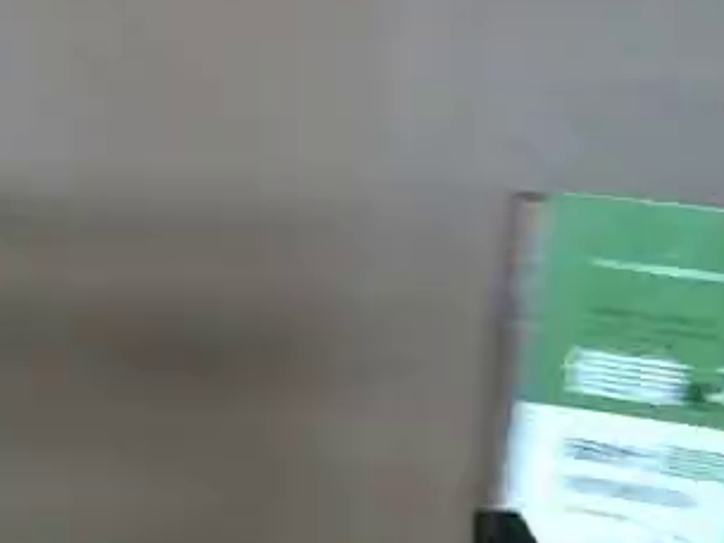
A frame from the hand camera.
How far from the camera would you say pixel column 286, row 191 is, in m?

I'd say 0.543 meters.

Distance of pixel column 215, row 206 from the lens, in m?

Roughly 0.547 meters from the viewpoint.

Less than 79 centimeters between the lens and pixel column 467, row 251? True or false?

True

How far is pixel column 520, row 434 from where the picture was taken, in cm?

Close to 54.6 centimeters.

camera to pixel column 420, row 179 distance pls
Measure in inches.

The camera is 21.1 inches from pixel column 420, row 179.

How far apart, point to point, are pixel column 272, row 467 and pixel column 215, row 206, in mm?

Approximately 161 millimeters.

